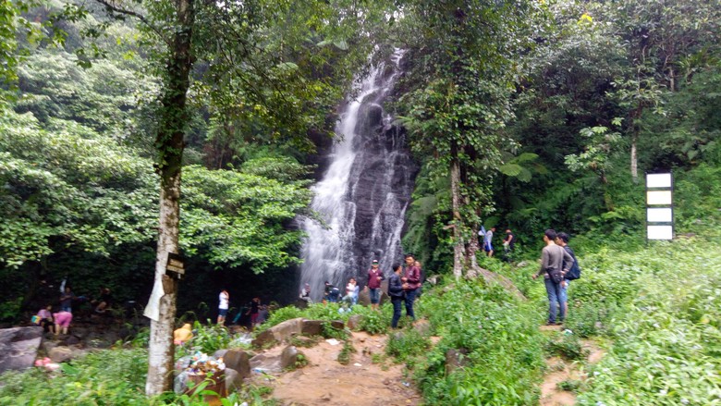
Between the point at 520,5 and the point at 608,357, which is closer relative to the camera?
the point at 608,357

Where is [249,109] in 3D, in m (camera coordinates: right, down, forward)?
(-1.93, -1.62, 7.84)

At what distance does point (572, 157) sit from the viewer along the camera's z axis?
45.5ft

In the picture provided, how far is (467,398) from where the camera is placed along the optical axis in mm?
5160

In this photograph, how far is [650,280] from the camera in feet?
23.9

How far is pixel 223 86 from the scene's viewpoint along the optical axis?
22.4 ft

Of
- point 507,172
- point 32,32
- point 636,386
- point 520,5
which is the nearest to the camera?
point 636,386

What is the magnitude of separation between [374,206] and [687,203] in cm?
1087

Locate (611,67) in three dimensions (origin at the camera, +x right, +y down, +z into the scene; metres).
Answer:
(8.14, -4.41, 14.67)

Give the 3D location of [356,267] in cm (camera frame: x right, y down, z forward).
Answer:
(-16, 251, 1758)

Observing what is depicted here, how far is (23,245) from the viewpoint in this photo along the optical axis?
32.3 ft

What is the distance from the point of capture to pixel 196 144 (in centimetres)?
2116

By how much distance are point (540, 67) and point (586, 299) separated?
31.0ft

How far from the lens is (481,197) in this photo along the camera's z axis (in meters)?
12.2

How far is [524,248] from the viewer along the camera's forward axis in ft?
49.6

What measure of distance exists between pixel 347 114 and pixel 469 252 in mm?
14656

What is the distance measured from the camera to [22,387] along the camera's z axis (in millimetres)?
5617

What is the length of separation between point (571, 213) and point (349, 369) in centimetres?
1044

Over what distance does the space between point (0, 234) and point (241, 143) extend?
1065cm

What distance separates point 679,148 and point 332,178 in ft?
44.3

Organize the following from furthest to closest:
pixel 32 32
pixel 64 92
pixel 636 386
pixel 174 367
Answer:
1. pixel 64 92
2. pixel 32 32
3. pixel 174 367
4. pixel 636 386

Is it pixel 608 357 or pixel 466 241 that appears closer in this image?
pixel 608 357
